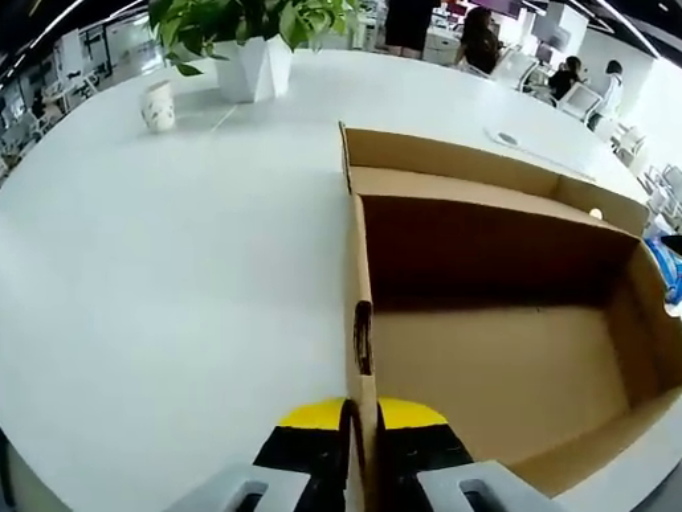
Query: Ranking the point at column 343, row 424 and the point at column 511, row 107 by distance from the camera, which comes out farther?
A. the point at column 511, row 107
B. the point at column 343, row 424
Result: A.
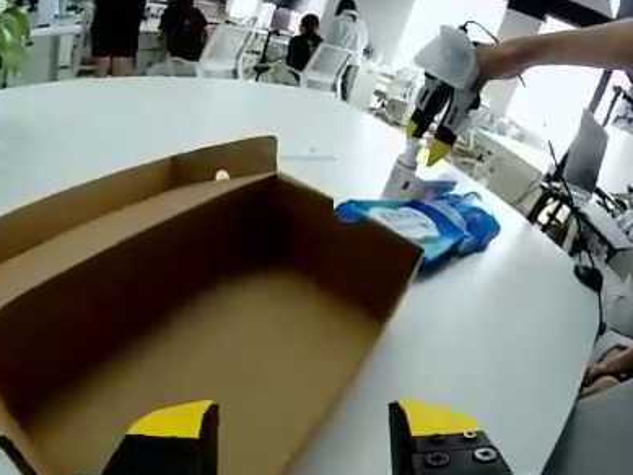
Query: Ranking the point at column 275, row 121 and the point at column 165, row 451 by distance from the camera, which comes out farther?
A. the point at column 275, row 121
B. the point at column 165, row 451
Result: A.
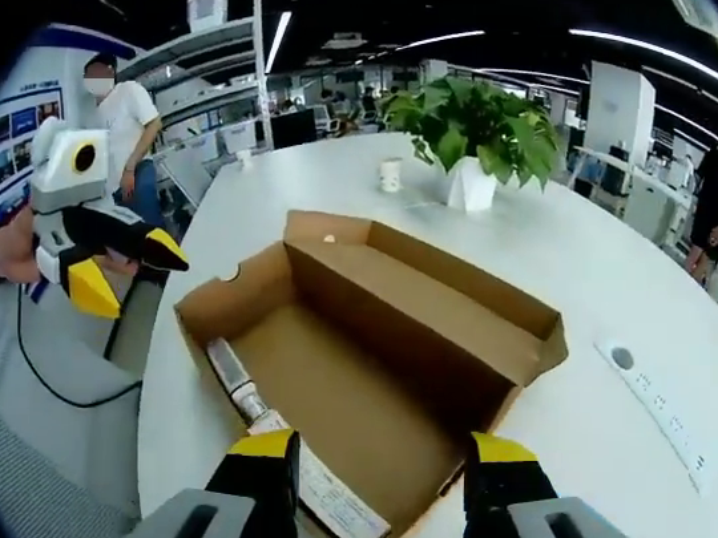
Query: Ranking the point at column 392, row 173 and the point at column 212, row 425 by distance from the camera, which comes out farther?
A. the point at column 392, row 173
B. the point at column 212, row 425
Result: A.
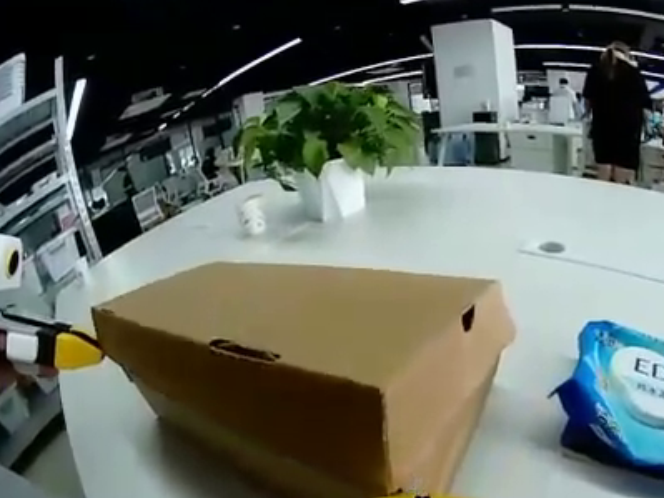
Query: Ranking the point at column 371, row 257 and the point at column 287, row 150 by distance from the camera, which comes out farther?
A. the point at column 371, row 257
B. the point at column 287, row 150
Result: B.
